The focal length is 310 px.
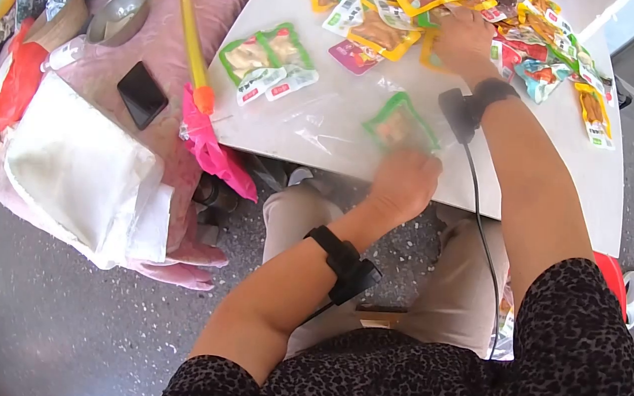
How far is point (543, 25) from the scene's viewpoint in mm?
380

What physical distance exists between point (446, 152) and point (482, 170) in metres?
0.07

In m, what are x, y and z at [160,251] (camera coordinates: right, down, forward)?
(-0.277, 0.089, 0.480)

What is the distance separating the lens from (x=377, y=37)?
40.6 centimetres

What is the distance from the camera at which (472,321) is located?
0.39m

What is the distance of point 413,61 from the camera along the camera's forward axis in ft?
1.42

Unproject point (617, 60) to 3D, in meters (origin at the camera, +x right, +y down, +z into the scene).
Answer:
(1.173, -0.603, 0.679)

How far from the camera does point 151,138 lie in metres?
0.48

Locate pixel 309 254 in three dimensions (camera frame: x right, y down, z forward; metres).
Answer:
(-0.009, 0.060, 0.326)

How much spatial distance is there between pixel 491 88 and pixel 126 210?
1.744ft

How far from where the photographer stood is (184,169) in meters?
0.56

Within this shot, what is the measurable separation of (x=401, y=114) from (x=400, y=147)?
4.6 cm

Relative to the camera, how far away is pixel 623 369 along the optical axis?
8.6 centimetres

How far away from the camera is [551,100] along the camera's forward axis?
40.7 centimetres

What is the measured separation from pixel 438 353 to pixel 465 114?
28.7 cm

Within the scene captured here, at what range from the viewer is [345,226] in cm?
35.9

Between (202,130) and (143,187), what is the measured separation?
5.21 inches

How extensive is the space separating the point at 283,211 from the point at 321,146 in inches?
4.13

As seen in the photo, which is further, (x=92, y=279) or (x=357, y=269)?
(x=92, y=279)
